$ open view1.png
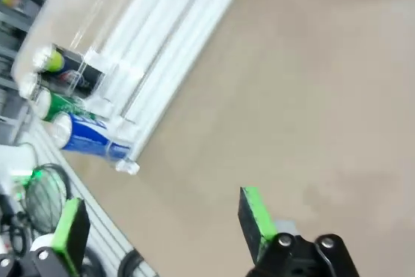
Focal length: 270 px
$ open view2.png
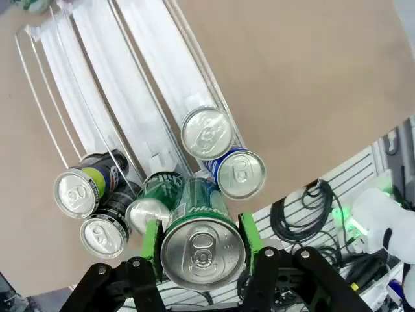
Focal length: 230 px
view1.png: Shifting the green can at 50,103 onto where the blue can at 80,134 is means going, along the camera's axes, 6 centimeters to the right, 5 centimeters down and 3 centimeters back.
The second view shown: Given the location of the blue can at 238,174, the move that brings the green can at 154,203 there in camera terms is 8 centimeters to the right, 3 centimeters up and 0 centimeters back.
